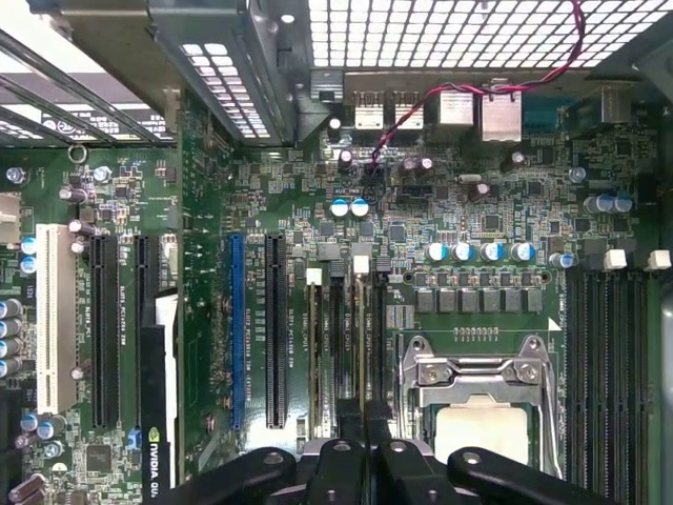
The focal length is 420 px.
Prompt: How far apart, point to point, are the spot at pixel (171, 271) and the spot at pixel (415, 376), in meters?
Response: ~0.13 meters

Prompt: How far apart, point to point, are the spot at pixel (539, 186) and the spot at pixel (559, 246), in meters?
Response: ~0.03 meters

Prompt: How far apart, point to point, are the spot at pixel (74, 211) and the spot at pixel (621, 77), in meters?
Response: ~0.25 meters

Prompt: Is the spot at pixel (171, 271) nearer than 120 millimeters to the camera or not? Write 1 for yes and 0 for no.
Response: 0

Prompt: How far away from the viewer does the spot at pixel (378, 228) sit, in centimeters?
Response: ~20 centimeters

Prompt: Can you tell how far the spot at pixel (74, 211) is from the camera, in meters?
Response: ~0.20 meters

